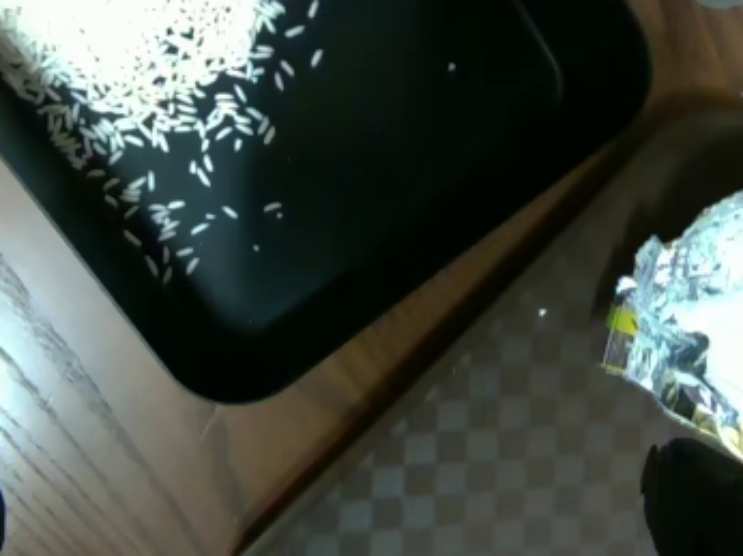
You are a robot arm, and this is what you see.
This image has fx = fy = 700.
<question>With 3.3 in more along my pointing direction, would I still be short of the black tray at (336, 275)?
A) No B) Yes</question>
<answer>B</answer>
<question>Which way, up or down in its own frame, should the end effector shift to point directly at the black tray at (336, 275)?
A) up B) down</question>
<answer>B</answer>
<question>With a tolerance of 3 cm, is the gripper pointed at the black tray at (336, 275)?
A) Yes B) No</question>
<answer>B</answer>
